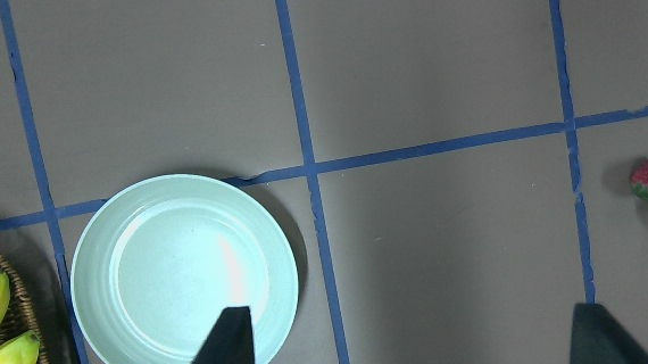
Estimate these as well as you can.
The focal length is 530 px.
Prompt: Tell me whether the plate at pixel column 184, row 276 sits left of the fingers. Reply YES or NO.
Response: YES

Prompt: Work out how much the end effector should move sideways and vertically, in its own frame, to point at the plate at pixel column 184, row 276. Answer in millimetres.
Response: left by 183 millimetres, down by 100 millimetres

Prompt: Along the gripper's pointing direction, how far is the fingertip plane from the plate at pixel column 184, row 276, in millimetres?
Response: 288 millimetres

